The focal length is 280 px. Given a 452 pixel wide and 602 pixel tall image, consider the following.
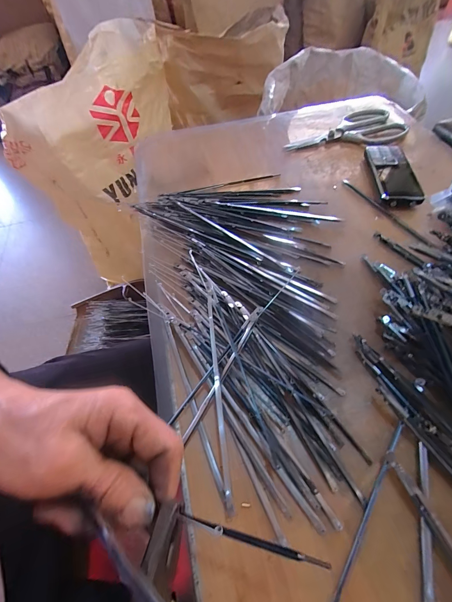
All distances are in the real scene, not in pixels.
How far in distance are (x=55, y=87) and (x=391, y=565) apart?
80.4 cm

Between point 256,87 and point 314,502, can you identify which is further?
point 256,87

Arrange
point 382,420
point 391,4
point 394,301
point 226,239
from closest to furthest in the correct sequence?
point 382,420, point 394,301, point 226,239, point 391,4

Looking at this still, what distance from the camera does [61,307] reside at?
3.937ft

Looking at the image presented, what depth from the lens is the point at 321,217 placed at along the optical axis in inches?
14.16

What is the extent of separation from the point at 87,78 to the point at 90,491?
0.73 metres

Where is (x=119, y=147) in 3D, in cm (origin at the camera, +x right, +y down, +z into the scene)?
(-25.6, -36.8, 66.9)

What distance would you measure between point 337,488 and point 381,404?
3.02 inches

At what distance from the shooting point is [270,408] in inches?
9.36

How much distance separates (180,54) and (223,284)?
705 millimetres

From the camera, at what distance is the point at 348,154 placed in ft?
1.42

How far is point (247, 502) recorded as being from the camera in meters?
0.20

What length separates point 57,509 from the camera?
156 mm

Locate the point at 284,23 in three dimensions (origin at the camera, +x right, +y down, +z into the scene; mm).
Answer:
(156, -737, 741)

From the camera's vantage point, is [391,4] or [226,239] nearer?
[226,239]

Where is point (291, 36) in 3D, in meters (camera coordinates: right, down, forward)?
(0.348, -1.399, 1.476)

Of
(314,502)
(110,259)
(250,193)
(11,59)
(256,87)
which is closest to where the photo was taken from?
(314,502)

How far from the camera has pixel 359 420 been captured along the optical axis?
0.23m

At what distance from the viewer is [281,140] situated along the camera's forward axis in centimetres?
46.2

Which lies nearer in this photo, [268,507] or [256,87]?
[268,507]

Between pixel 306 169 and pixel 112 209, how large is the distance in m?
0.54

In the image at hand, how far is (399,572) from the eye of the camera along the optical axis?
17.9 centimetres

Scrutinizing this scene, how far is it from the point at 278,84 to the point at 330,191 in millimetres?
496
